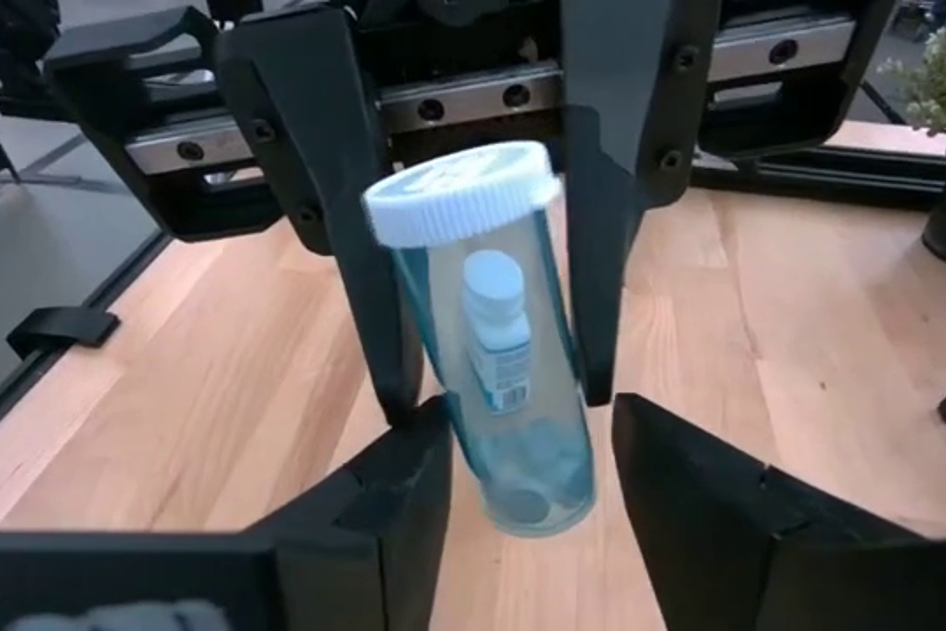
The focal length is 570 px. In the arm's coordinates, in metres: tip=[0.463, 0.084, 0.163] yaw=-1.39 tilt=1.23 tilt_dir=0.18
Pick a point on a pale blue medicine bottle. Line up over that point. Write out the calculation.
Pale blue medicine bottle: pixel (458, 209)
Where the gripper would land: (531, 413)
Error right in the picture: about -0.013 m
Error up in the picture: about -0.006 m (measured parallel to the ground, though from here the point appears above the landing spot)
Picture right, in the arm's axes = (cos(yaw), sin(yaw)) = (cos(-1.39), sin(-1.39)) = (0.180, -0.984)
Picture up, in the arm's axes = (-sin(yaw), cos(yaw)) = (0.984, 0.180)
Move = error right * picture right + error up * picture up = -0.013 * (0.180, -0.984) + (-0.006) * (0.984, 0.180) = (-0.008, 0.012) m
Goal = tip + move = (0.463, 0.084) + (-0.008, 0.012) = (0.455, 0.096) m
Distance to move = sqrt((-0.008)^2 + 0.012^2) = 0.014 m
Already lined up (within 0.02 m)? 0.014 < 0.02, so yes
